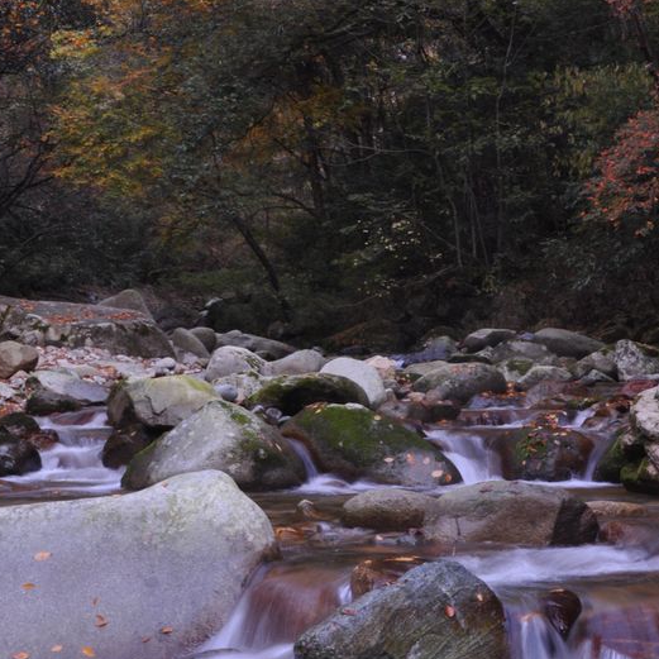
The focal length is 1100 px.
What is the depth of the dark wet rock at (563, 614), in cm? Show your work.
Endpoints: (564, 588), (564, 641)
True size ≈ 23.8 cm
Size in the image = 641 − 588 = 53 px
Distance = focal length × true size / size in the image = 1100 × 23.8 / 53 = 494.0 cm
